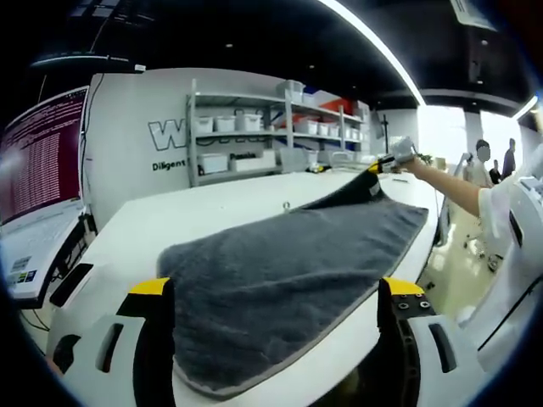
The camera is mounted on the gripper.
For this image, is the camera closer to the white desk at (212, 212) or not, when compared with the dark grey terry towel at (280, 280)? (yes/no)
No.
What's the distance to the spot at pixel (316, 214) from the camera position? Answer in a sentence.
The distance between the lens and the spot at pixel (316, 214) is 49 cm.
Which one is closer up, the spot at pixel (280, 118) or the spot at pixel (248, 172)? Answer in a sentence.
Measured from the camera, the closer of the spot at pixel (280, 118) and the spot at pixel (248, 172) is the spot at pixel (248, 172).
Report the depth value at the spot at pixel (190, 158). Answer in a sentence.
From where the picture was taken, the spot at pixel (190, 158) is about 242 cm away.
